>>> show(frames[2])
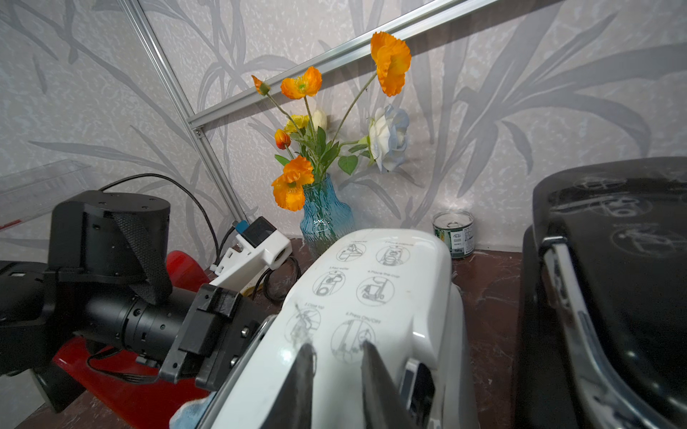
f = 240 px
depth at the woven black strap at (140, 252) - 19.3 centimeters.
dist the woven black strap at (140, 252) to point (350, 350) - 18.4 centimeters.
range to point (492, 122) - 40.5 centimeters.
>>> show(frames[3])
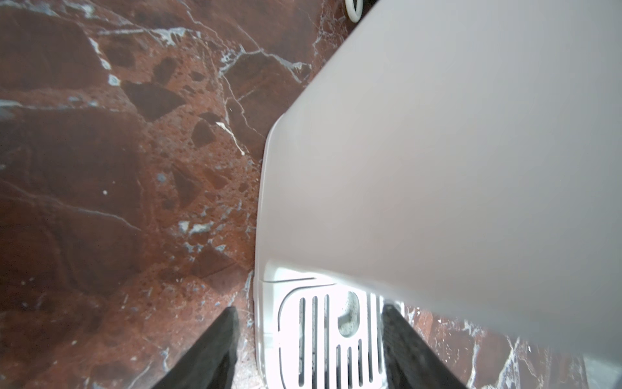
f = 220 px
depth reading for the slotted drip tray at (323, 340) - 15.1 centimeters.
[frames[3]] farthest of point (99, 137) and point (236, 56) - Point (236, 56).
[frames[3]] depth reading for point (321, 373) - 14.8 centimeters.
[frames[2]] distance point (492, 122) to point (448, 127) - 6.8 centimeters.
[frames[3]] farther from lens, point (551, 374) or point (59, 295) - Point (551, 374).
